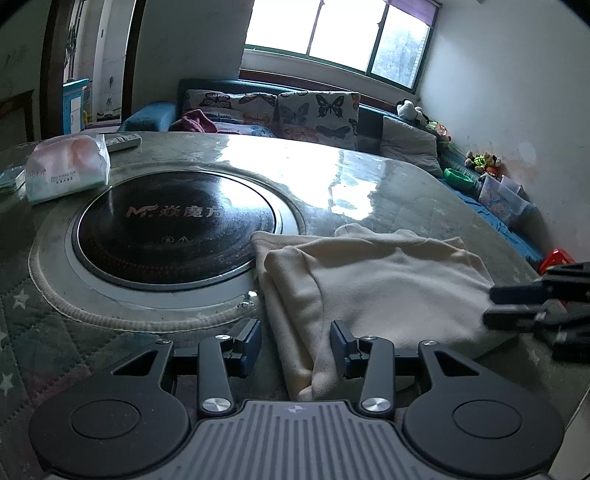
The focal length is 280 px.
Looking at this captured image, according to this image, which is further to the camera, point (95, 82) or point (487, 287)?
point (95, 82)

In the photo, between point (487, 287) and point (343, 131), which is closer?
point (487, 287)

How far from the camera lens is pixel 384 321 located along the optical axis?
187 mm

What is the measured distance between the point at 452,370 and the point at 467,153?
278.5 centimetres

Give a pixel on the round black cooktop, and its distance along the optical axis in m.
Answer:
(177, 225), 0.265 m

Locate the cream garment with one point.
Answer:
(372, 291)

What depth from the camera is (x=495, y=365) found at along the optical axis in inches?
7.59

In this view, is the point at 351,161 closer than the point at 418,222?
No

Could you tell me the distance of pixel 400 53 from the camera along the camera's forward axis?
2.277 metres

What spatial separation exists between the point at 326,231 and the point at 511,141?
2426 millimetres

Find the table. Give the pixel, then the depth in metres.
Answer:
(368,173), 0.528 metres

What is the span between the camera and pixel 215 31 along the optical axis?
4.369 feet

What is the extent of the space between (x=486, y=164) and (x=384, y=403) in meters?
2.516

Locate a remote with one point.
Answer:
(123, 141)

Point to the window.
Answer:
[342, 33]

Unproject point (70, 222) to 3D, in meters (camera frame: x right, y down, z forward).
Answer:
(-0.249, -0.042, 0.225)

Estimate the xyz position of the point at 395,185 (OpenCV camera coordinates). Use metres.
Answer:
(0.200, -0.152, 0.514)

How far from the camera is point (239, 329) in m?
0.182

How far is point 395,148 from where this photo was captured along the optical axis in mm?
2019

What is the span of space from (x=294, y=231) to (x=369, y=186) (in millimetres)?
231

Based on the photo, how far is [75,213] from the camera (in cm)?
23.7

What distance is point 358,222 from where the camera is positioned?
34.0 cm
